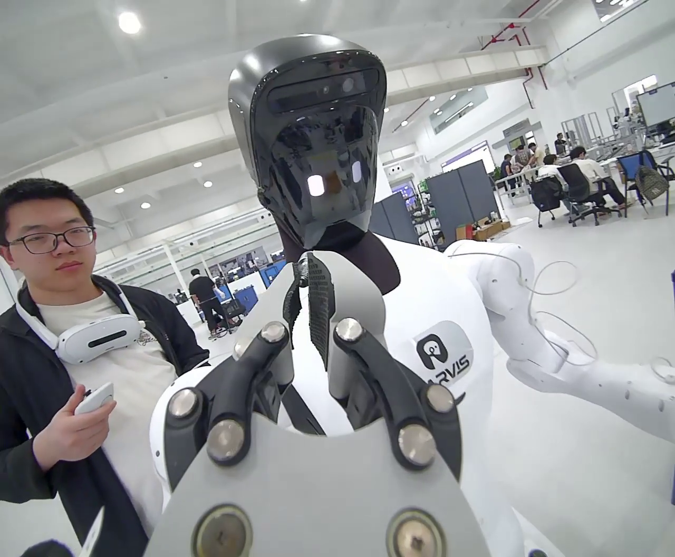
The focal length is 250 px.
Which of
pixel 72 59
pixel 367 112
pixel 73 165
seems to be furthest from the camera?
pixel 73 165

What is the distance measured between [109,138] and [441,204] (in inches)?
209.42

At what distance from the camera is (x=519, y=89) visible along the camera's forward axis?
594.7 cm

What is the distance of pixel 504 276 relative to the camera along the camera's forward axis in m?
0.393

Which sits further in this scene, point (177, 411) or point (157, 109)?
point (157, 109)

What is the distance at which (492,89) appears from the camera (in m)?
6.269

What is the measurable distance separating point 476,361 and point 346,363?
0.257 metres

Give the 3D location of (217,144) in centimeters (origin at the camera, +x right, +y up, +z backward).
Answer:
(-189.4, 213.6, -433.7)

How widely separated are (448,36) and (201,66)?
4.704 meters

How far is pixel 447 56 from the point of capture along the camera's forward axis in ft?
17.104

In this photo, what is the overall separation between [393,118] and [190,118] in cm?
456.8

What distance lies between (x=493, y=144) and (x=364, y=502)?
8.317 meters

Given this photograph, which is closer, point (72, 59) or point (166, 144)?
point (72, 59)

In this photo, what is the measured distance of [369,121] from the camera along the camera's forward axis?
0.265m

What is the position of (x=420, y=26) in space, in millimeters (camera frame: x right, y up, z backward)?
(1669, 4310, -4227)

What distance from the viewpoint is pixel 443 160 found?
657.8 centimetres

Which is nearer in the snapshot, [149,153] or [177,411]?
[177,411]

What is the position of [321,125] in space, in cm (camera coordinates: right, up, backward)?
(-0.6, 13.9, -24.5)

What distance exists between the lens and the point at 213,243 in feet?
20.363

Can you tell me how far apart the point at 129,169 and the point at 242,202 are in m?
2.716

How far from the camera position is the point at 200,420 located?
0.219ft

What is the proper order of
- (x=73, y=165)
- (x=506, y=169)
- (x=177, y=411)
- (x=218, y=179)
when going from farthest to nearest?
(x=218, y=179) > (x=506, y=169) > (x=73, y=165) > (x=177, y=411)

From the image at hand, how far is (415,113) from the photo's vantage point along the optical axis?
6.265m
